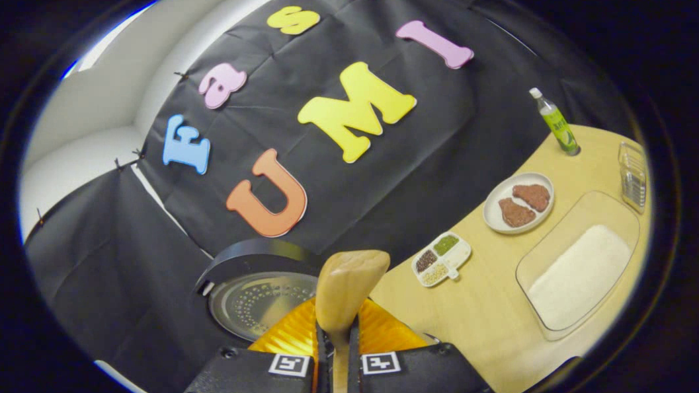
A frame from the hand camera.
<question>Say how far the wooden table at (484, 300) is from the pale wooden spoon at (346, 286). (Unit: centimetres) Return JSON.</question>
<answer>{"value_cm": 39.8}</answer>
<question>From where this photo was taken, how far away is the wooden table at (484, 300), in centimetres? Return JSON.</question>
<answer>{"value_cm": 31.5}</answer>
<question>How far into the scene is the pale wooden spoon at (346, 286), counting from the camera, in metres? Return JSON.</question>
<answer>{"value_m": 0.091}</answer>
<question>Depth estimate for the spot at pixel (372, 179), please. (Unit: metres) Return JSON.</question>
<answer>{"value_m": 0.726}</answer>
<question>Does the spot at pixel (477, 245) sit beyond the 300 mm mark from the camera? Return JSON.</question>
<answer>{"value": true}</answer>
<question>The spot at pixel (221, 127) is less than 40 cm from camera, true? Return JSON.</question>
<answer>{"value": false}</answer>
